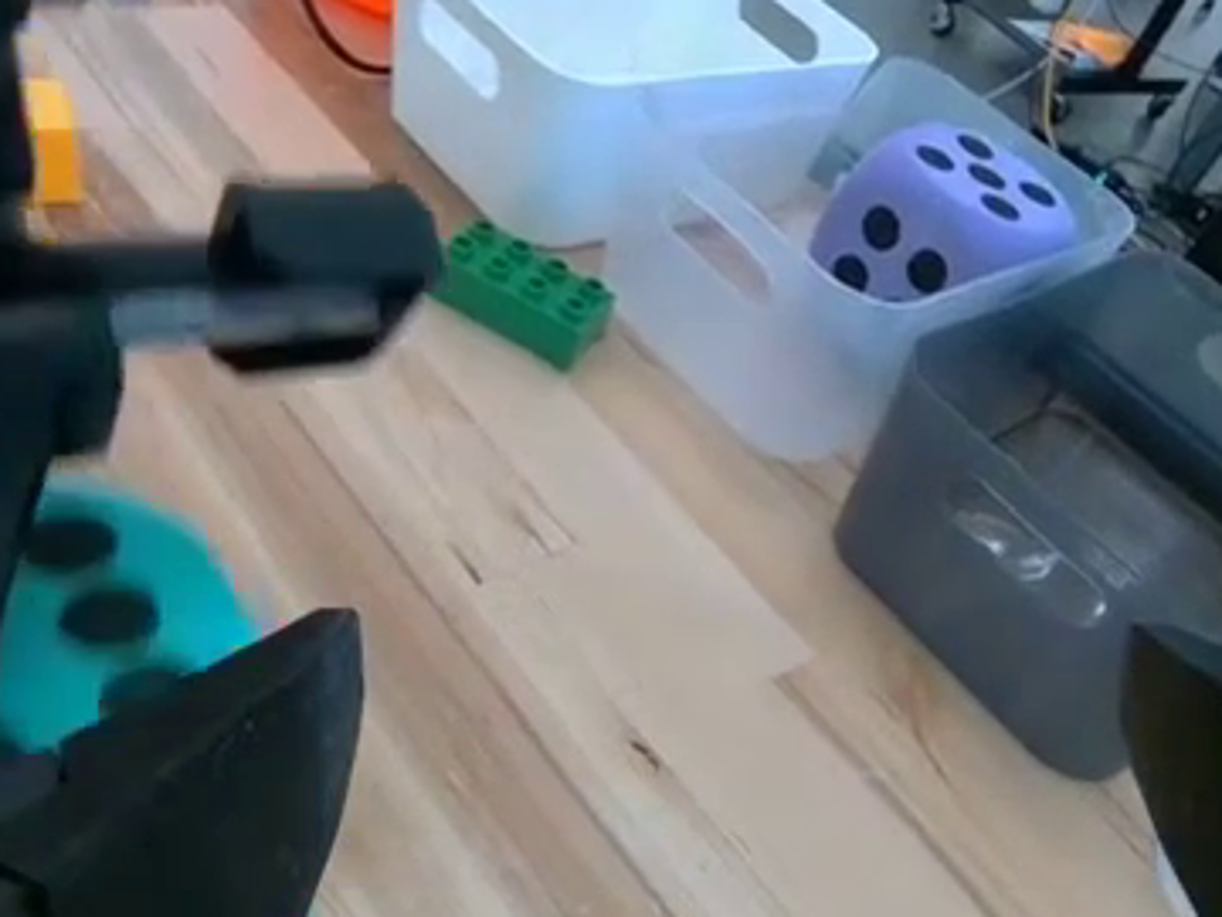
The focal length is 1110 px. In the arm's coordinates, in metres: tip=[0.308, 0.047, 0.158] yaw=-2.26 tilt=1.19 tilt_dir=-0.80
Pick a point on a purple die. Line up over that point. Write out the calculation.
Purple die: pixel (948, 212)
Going straight down, the gripper lands: below the image
Error right in the image ≈ 0.132 m
Error up in the image ≈ 0.303 m
Image right, in the arm's axes = (cos(yaw), sin(yaw)) = (cos(-2.26), sin(-2.26)) = (-0.636, -0.772)
Image up, in the arm's axes = (-sin(yaw), cos(yaw)) = (0.772, -0.636)
Move = error right × image right + error up × image up = 0.132 × (-0.636, -0.772) + 0.303 × (0.772, -0.636) = (0.150, -0.295) m
Target = tip + move = (0.308, 0.047) + (0.150, -0.295) = (0.458, -0.248) m
Length of the move = √(0.150² + (-0.295)²) = 0.331 m
Already lined up (within 0.02 m)? 0.331 ≥ 0.02, so no
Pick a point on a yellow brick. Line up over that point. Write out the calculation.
Yellow brick: pixel (66, 157)
Going straight down, the gripper lands: below the image
Error right in the image ≈ -0.181 m
Error up in the image ≈ 0.285 m
Image right, in the arm's axes = (cos(yaw), sin(yaw)) = (cos(-2.26), sin(-2.26)) = (-0.636, -0.772)
Image up, in the arm's axes = (-sin(yaw), cos(yaw)) = (0.772, -0.636)
Move = error right × image right + error up × image up = -0.181 × (-0.636, -0.772) + 0.285 × (0.772, -0.636) = (0.335, -0.042) m
Target = tip + move = (0.308, 0.047) + (0.335, -0.042) = (0.643, 0.005) m
Length of the move = √(0.335² + (-0.042)²) = 0.338 m
Already lined up (within 0.02 m)? 0.338 ≥ 0.02, so no
